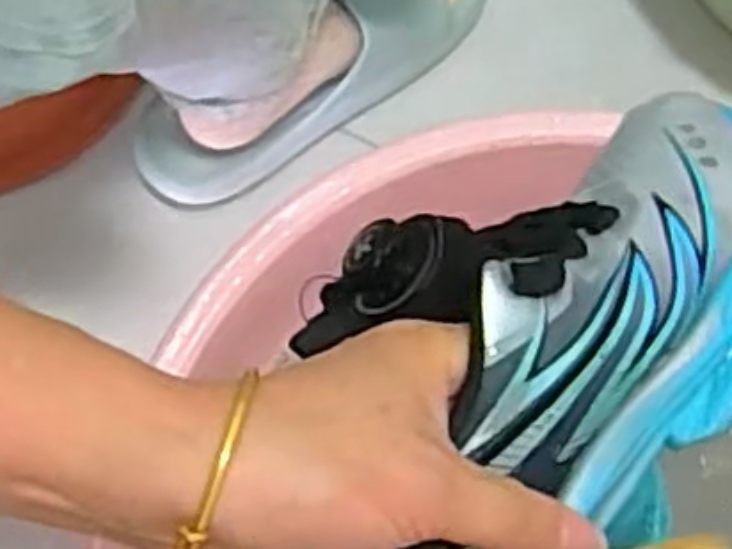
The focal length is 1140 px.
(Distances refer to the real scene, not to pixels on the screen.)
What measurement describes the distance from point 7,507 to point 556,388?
0.511ft

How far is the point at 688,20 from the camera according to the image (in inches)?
31.12

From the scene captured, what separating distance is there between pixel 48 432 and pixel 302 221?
12.47 inches

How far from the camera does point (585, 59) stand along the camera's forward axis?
0.814 metres

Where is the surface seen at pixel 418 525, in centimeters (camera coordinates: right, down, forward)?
(1.4, 6.5, 30.0)

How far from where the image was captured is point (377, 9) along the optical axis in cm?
70.6

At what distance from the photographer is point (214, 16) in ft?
1.800

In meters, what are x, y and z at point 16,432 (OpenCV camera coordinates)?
(-0.086, 0.039, 0.285)

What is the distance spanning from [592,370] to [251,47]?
312mm

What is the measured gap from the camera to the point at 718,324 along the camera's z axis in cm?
37.4

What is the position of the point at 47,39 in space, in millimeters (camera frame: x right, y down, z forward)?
(-108, -79, 383)

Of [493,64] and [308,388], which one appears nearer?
[308,388]

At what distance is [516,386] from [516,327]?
0.017 meters

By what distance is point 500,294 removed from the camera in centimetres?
33.4

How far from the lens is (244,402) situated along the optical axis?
0.297 meters

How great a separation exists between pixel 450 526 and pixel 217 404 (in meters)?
0.069

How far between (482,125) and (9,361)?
0.355 m

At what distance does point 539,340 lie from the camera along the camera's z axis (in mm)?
334

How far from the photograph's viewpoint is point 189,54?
58.9 centimetres
